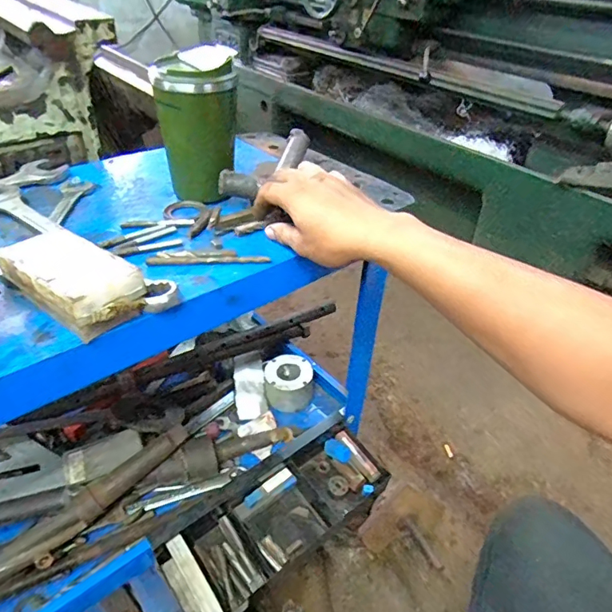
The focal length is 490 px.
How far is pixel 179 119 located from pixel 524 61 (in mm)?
1264

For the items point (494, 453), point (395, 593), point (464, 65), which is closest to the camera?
point (395, 593)

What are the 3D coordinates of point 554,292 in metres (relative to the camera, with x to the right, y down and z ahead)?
(0.176, -0.010, 0.345)

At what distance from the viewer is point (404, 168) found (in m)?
1.772

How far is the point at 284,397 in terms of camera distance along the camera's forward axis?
2.480 feet

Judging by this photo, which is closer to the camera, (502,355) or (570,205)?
(502,355)

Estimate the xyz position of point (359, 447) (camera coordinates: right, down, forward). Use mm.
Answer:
(77, 202, 692)

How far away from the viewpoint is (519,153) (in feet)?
5.146

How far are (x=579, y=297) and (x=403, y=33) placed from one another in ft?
4.738

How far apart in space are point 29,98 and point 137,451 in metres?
0.457

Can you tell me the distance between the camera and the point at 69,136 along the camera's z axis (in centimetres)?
63.8

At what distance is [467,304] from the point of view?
36.4cm

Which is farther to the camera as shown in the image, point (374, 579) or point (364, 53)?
point (364, 53)

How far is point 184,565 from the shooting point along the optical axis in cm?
53.8

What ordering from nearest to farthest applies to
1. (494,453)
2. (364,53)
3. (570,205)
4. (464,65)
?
1. (494,453)
2. (570,205)
3. (464,65)
4. (364,53)

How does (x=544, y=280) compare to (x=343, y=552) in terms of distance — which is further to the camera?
(x=343, y=552)

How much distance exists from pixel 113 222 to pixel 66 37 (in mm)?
259

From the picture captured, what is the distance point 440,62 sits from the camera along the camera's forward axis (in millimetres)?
1496

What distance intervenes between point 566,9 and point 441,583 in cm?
137.4

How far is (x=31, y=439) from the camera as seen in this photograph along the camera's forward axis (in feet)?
2.169

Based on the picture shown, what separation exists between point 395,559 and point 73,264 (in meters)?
0.836

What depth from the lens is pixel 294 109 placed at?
201.7cm

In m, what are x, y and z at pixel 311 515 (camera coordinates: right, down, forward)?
(0.008, 0.279, 0.647)
